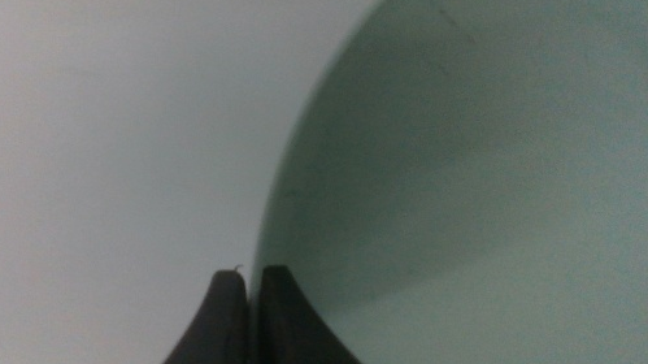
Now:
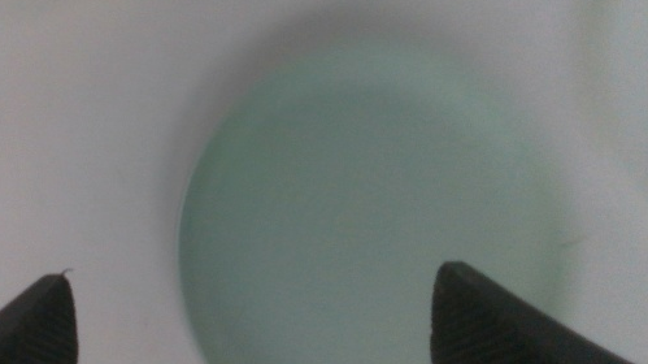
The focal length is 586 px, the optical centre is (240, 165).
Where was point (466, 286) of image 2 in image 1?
on the gripper
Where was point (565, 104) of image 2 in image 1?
out of view
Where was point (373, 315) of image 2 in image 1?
out of view
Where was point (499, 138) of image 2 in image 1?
out of view
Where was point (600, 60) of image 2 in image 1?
out of view
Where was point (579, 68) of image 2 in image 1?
out of view
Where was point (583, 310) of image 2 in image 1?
out of view
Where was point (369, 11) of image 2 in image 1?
out of view
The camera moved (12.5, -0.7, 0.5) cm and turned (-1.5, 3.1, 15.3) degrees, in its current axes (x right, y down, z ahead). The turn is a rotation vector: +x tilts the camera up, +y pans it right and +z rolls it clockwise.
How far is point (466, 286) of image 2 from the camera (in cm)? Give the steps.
In image 1: it moves with the camera, so can't triangulate
Estimated depth ≈ 10.3 cm
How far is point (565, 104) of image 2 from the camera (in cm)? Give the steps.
In image 1: out of view, so can't triangulate
Estimated depth ≈ 31.4 cm
